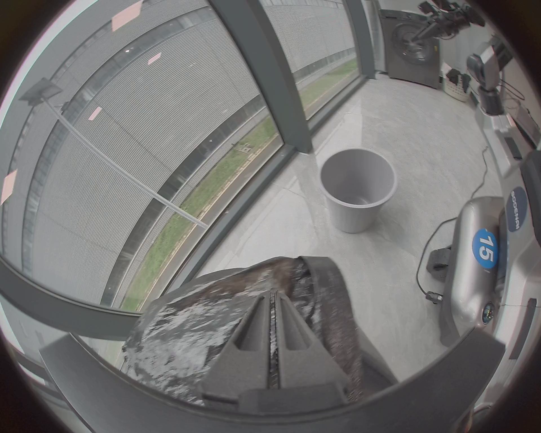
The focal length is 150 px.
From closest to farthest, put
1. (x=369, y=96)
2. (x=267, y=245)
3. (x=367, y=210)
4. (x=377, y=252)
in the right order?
(x=367, y=210), (x=377, y=252), (x=267, y=245), (x=369, y=96)

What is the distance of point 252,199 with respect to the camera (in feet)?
2.524

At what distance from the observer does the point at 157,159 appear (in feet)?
1.416

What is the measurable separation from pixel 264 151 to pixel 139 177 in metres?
0.626

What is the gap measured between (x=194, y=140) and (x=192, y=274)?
0.658 meters

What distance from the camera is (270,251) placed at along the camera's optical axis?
2.029ft

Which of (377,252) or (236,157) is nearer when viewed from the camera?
(377,252)

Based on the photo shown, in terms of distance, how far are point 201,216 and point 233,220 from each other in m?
0.166

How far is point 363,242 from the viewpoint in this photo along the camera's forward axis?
49.0cm

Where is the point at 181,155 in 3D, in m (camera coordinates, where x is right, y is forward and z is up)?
(-0.347, 0.493, 0.240)

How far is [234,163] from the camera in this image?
2.258ft

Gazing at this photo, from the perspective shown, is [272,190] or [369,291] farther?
[272,190]

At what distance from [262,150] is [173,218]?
576 mm

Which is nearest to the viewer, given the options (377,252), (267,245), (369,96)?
(377,252)

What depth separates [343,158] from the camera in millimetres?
436

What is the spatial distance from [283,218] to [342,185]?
0.952 feet

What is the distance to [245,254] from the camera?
65.8cm

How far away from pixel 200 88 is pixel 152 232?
0.612 m

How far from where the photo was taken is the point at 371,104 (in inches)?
32.05

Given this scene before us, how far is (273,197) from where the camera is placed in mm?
748

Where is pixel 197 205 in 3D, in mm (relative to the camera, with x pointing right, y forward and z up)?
(-345, 650, 55)

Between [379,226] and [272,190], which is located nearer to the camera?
[379,226]

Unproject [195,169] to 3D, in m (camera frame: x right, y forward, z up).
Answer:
(-0.318, 0.560, 0.201)
